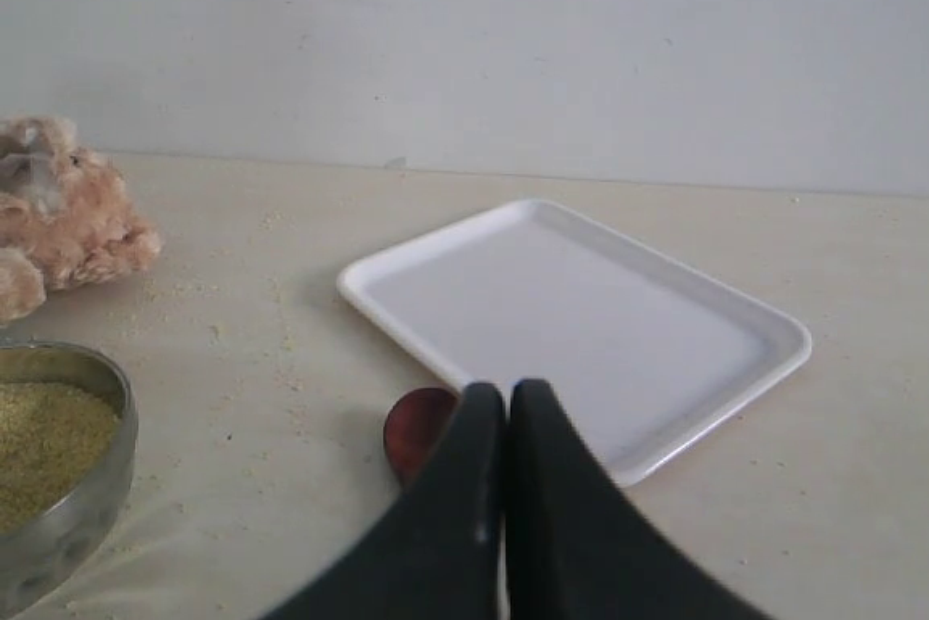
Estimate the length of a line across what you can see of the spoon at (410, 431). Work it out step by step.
Actual span: about 4.5 cm
Edges: (391, 467), (435, 387)
Span in the image = sqrt((435 - 391)^2 + (467 - 387)^2) = 91 px
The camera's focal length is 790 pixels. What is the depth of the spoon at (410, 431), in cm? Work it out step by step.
Distance = focal length * actual span / span in the image = 790 * 4.5 / 91 = 39.1 cm
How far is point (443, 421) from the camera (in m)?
0.393
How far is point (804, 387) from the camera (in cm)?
44.6
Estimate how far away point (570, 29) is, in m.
0.633
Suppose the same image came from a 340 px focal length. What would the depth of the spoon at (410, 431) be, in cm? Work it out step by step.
Distance = focal length * actual span / span in the image = 340 * 4.5 / 91 = 16.8 cm
